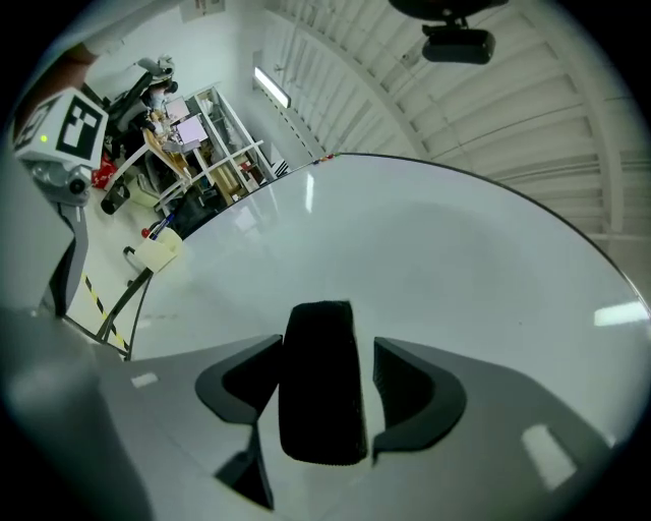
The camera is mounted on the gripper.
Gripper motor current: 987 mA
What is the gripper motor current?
The gripper motor current is 987 mA.
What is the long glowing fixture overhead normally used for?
Lighting the room
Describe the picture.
A wide-angle wrist view shows gripper fingers around a dark rectangular object over a glossy white table, with cluttered shelves and a ribbed white ceiling behind.
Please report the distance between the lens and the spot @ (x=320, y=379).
About 0.090 m.
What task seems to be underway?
Gripping or placing a black object
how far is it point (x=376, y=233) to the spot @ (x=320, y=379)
I'd say 0.179 m.
